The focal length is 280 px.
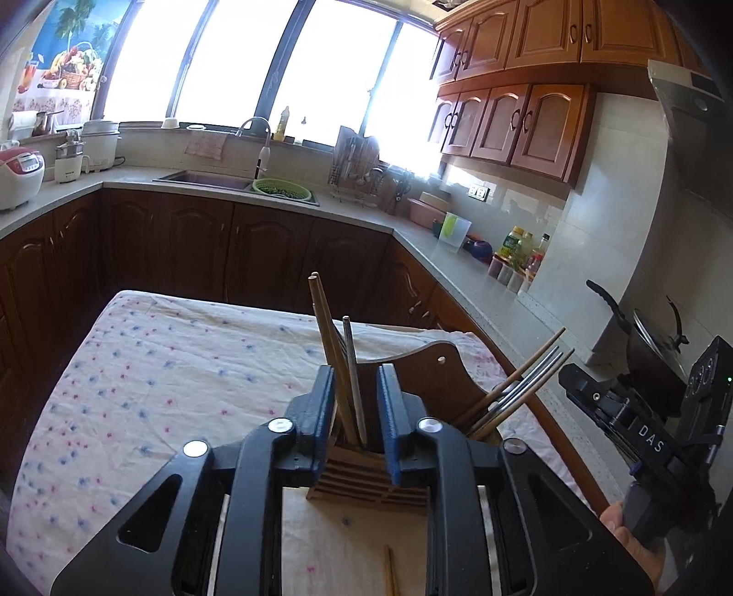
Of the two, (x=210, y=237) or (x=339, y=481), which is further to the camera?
(x=210, y=237)

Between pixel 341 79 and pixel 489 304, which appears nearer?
pixel 489 304

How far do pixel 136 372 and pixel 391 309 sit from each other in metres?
1.000

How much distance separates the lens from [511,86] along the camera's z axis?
2.766ft

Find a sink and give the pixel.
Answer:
(206, 179)

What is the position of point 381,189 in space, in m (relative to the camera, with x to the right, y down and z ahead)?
(0.169, -0.651, 1.552)

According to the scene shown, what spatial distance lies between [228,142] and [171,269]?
809 millimetres

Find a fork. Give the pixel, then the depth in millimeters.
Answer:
(526, 385), 207 millimeters

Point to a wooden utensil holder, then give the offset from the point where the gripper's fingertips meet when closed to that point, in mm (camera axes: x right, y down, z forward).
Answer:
(366, 481), offset (12, 118, 75)

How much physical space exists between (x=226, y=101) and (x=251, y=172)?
0.599 metres

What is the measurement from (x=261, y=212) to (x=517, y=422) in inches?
44.74

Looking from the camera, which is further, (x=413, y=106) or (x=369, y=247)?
(x=413, y=106)

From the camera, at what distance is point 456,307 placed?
77.2 cm

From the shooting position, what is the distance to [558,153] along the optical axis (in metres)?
0.678

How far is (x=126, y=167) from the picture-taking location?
1.167 meters

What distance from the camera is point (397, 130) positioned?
168.3 centimetres

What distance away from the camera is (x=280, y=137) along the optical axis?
4.641 ft

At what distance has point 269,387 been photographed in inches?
13.87

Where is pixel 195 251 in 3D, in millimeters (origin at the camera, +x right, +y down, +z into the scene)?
(-710, -222, 1124)

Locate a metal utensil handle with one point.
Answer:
(352, 361)

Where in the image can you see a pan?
[642,334]

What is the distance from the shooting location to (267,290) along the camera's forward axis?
1.304m

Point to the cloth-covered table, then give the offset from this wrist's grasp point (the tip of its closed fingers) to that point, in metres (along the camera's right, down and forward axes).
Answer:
(160, 366), offset (-0.257, 0.053, 0.179)
